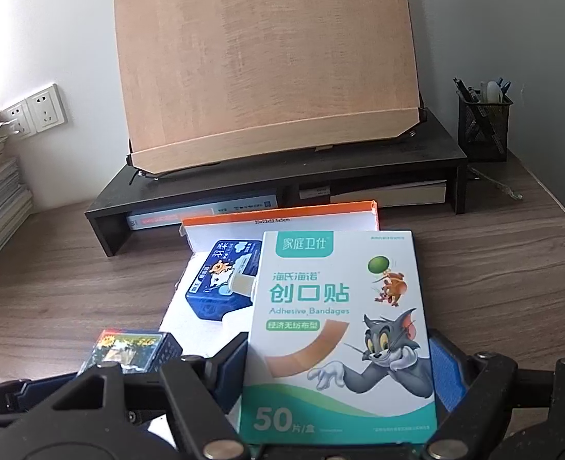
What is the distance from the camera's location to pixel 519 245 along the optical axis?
36.0 cm

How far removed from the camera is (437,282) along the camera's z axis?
0.347 metres

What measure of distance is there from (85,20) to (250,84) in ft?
1.202

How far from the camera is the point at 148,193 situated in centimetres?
47.3

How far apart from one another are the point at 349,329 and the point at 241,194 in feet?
1.291

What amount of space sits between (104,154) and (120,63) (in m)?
0.245

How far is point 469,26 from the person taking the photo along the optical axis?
48.5cm

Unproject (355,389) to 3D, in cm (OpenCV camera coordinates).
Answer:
(2.2, 5.0, 11.2)

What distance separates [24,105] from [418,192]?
73.4cm

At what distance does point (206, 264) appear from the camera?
0.389 meters

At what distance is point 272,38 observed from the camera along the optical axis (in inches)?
17.01

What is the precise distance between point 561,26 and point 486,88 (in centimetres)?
22.3

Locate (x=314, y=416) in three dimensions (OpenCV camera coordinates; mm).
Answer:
(8, 57, 109)

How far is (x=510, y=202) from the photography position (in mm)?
427

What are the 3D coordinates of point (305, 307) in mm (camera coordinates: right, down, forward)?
(8, 27, 135)

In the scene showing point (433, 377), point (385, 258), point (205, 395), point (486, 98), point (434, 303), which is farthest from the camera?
point (486, 98)

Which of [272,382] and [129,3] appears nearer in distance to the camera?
[272,382]

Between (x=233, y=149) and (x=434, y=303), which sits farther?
(x=233, y=149)

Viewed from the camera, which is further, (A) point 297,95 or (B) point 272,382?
(A) point 297,95

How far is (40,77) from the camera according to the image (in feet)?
1.935

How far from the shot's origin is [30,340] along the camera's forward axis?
0.400m

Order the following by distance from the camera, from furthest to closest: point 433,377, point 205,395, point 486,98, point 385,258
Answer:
point 486,98 > point 385,258 > point 433,377 > point 205,395

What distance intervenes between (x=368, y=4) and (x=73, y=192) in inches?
25.55
